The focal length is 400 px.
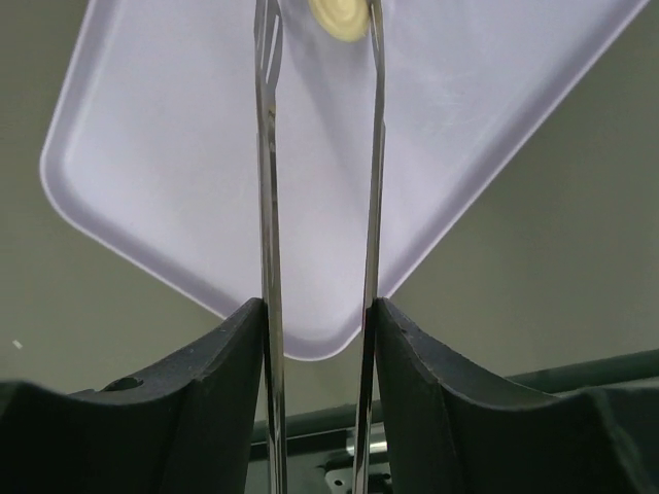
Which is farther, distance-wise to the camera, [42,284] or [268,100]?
[42,284]

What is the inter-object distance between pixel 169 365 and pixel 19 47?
0.246m

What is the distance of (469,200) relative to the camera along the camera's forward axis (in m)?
0.220

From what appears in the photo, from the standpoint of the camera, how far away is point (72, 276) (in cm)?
28.8

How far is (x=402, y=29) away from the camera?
0.651ft

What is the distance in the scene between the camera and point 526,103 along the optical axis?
0.669 feet

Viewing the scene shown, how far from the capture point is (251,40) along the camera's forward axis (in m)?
0.209

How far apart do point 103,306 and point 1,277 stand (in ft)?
0.262

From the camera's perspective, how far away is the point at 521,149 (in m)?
0.215

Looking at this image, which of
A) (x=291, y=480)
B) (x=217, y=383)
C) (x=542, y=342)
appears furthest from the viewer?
(x=291, y=480)

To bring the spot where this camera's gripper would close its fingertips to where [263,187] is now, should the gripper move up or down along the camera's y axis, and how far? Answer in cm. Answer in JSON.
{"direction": "up", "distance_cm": 5.8}

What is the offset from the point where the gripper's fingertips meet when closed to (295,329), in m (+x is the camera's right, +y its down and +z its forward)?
(-0.020, 0.035, 0.130)

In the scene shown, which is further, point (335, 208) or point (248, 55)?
point (335, 208)

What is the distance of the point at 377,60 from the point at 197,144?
0.368 feet

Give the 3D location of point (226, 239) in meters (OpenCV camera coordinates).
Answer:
(-0.066, -0.007, 0.258)

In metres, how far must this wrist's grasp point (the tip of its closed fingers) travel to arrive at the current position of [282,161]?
0.113

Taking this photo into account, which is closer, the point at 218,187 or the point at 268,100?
the point at 268,100

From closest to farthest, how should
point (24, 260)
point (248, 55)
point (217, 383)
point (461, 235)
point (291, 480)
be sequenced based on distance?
point (217, 383), point (248, 55), point (461, 235), point (24, 260), point (291, 480)

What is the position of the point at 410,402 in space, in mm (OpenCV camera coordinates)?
(17, 32, 84)

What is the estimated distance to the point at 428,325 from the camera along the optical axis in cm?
26.7

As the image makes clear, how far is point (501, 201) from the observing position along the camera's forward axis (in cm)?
22.8

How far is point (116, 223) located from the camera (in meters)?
0.263

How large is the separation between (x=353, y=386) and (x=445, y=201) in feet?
0.498

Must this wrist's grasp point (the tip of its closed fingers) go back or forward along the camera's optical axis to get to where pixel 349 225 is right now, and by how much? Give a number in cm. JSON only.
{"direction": "forward", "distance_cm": 9.5}

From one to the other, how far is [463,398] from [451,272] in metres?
0.197

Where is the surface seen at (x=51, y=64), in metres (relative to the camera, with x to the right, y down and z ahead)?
(-0.159, -0.107, 0.229)

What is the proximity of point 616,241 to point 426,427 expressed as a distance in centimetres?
21.9
